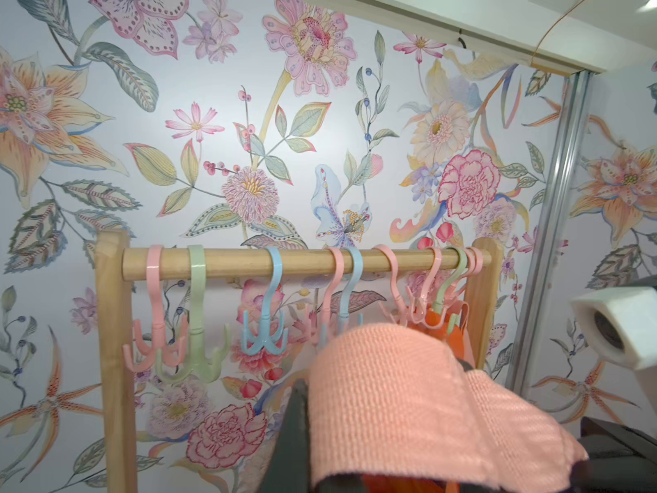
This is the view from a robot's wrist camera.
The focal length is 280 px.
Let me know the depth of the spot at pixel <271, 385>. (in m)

Roughly 0.579 m

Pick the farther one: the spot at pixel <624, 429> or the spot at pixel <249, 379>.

The spot at pixel <249, 379>

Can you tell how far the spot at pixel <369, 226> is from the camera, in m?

Roughly 0.584 m

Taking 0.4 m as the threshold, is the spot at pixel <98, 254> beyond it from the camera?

No

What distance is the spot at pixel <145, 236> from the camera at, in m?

Roughly 0.440 m

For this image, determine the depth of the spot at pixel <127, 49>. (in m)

Roughly 0.384 m

